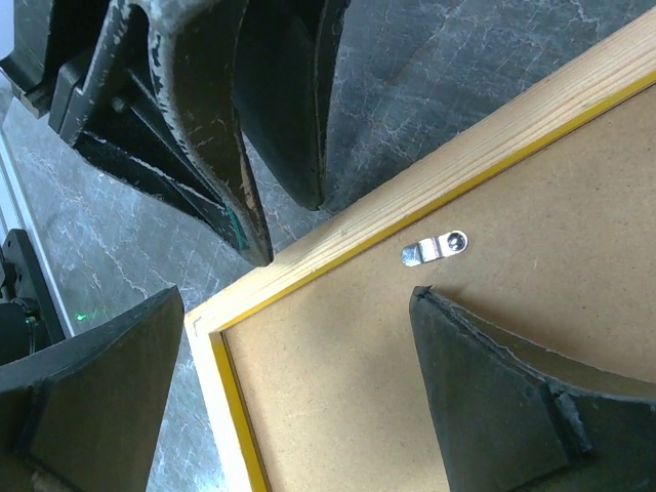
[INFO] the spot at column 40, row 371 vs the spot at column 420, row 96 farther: The spot at column 420, row 96.
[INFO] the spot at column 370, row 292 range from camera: 16.8 cm.
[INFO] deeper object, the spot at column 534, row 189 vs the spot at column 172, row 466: The spot at column 172, row 466.
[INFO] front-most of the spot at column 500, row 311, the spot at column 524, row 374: The spot at column 524, row 374.
